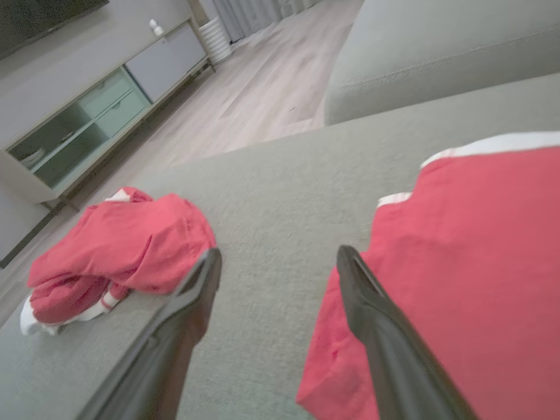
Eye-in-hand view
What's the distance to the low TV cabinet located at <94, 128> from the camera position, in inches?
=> Approx. 76.0 inches
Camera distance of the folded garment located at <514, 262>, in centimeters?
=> Approx. 9.9 centimeters
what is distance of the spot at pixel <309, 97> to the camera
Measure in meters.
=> Approx. 1.428 meters
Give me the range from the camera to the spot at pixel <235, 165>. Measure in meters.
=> Approx. 0.374 meters
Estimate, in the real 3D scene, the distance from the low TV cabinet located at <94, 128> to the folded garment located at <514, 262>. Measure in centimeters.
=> Approx. 233.1 centimeters
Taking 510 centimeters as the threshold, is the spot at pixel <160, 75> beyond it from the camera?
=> No
